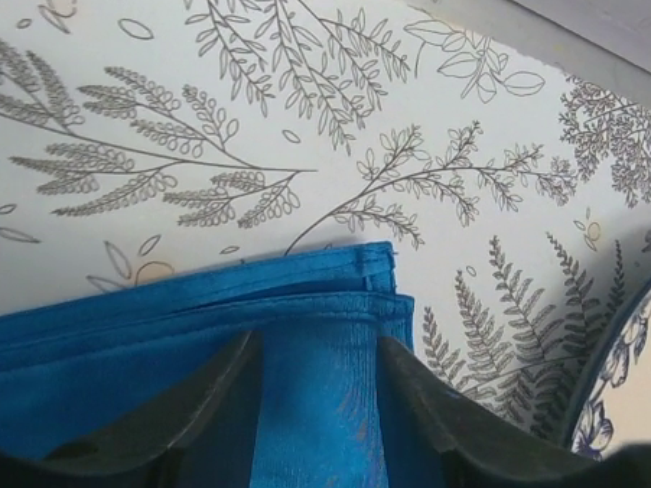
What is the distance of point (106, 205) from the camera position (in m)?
0.137

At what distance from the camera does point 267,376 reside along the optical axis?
0.512ft

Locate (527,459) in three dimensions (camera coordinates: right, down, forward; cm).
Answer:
(2.5, 2.7, 6.8)

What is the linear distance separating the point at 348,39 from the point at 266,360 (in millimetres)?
95

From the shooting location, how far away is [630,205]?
23.9cm

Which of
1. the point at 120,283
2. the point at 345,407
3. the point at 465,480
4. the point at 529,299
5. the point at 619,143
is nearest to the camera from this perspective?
the point at 465,480

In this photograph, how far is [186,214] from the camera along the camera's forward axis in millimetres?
146

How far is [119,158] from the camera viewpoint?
0.138m

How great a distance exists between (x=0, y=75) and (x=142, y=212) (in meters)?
0.042

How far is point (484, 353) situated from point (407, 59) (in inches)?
4.06

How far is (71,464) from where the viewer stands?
0.064 meters

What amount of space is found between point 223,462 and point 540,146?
0.166 metres

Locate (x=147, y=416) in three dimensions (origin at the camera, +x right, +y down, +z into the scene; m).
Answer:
(-0.028, 0.027, 0.087)

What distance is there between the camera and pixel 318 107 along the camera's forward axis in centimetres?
16.4

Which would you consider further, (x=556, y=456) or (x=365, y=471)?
(x=365, y=471)

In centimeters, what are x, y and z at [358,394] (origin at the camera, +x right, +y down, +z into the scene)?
(1.0, 4.5, 16.8)

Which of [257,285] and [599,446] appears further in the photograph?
[599,446]

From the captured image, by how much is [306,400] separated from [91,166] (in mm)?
85

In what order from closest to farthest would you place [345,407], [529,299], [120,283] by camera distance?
[120,283]
[345,407]
[529,299]

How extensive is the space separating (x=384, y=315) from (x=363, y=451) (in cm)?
4.2

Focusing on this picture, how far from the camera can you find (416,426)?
0.292 ft

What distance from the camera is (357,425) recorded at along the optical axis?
0.550 ft

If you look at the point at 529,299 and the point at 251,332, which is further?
the point at 529,299
